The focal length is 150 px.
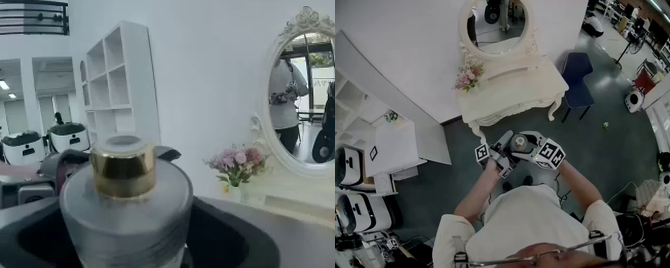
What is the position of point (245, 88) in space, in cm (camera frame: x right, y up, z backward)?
(39.1, 21.6, -74.7)

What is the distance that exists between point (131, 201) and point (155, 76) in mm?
1186

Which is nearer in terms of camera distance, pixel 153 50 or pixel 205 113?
pixel 205 113

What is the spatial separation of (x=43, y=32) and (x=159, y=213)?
3.460 metres

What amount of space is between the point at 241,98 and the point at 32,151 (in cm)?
219.5

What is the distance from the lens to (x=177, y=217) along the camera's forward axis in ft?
0.219

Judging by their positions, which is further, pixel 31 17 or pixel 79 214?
pixel 31 17

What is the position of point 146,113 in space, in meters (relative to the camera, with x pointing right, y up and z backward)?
(-0.153, 0.152, -1.137)

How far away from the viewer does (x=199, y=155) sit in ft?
3.398

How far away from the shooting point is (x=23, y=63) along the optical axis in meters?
1.686

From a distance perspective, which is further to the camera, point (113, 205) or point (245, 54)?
point (245, 54)

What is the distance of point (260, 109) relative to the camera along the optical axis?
71.5 centimetres

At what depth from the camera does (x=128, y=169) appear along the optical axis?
0.196ft

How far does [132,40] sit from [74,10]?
211.8cm

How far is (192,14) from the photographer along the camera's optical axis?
2.665ft

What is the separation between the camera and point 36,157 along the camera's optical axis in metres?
1.526

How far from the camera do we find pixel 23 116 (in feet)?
12.732

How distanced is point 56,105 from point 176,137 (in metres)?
5.014

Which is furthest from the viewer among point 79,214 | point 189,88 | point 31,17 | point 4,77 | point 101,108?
point 4,77

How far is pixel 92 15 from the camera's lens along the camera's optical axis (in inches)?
60.48

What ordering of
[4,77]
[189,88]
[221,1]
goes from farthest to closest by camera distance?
[4,77] → [189,88] → [221,1]

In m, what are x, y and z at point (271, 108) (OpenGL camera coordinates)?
(0.507, 0.115, -0.710)

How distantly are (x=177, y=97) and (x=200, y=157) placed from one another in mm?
434
